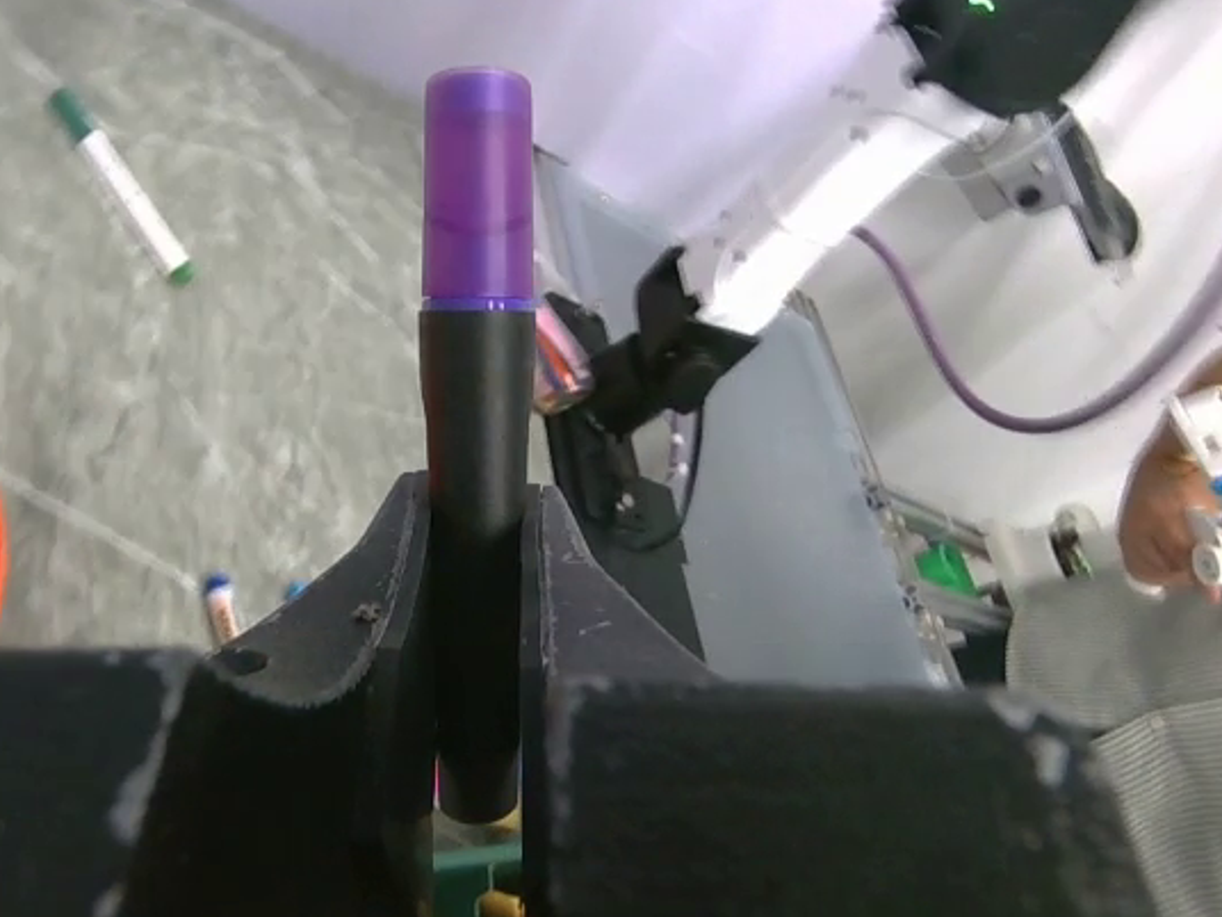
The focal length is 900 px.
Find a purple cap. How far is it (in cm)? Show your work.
Position in the image: (477, 106)
Edges: (478, 69), (478, 309)
Size in the image = 309 − 69 = 240 px
Real size ≈ 3.2 cm
Depth = focal length × real size ÷ size in the image = 900 × 3.2 ÷ 240 = 12.0 cm
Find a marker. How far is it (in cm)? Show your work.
Position in the image: (78, 122)
Edges: (57, 92), (188, 282)
Size in the image = √((188 − 57)² + (282 − 92)²) = 231 px
Real size ≈ 12.5 cm
Depth = focal length × real size ÷ size in the image = 900 × 12.5 ÷ 231 = 48.7 cm
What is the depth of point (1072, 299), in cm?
134.3
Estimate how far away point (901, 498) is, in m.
1.024
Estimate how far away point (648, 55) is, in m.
0.780
